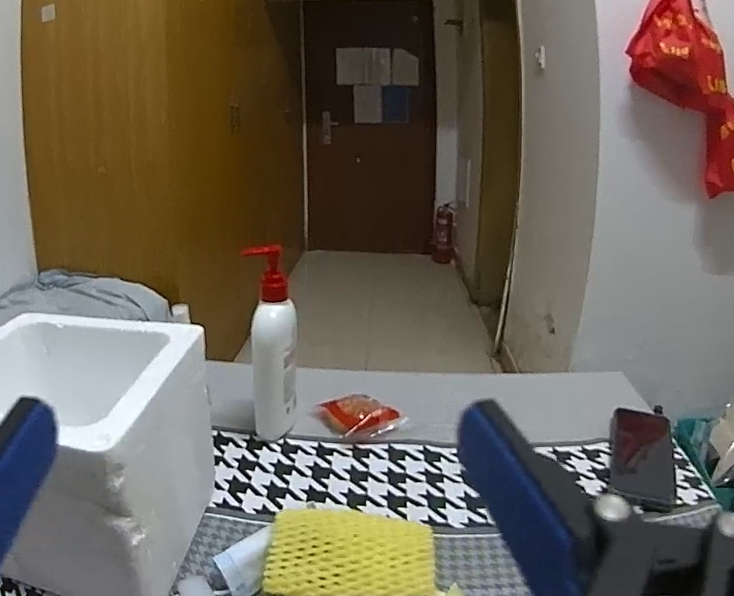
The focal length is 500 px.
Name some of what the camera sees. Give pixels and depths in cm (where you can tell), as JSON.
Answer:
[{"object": "pump bottle", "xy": [276, 365], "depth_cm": 47.1}, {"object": "yellow foam net", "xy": [349, 553]}, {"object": "red snack packet", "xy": [357, 410], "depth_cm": 52.2}, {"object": "phone", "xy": [642, 455], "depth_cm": 45.2}]

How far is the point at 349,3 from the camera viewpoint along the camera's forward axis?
3.422m

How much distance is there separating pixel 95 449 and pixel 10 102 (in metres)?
1.658

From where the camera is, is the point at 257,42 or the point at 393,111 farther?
the point at 393,111

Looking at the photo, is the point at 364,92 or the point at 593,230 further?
the point at 364,92

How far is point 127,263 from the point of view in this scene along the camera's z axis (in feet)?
5.008

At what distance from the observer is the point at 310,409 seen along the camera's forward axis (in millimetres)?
558

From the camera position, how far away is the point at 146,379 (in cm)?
29.0

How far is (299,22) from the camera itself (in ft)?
11.106

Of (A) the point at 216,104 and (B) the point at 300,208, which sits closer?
(A) the point at 216,104

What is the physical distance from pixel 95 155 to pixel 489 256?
223.1 cm

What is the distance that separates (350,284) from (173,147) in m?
1.996

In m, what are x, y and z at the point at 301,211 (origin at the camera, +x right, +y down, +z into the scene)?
(-0.503, -0.669, 3.792)

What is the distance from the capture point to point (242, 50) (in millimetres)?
2044

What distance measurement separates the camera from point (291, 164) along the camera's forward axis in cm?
337.6

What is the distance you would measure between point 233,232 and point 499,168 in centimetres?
156.0

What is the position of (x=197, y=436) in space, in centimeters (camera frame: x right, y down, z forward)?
(-12.7, 10.9, 36.0)

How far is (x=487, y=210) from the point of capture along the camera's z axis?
9.372 ft
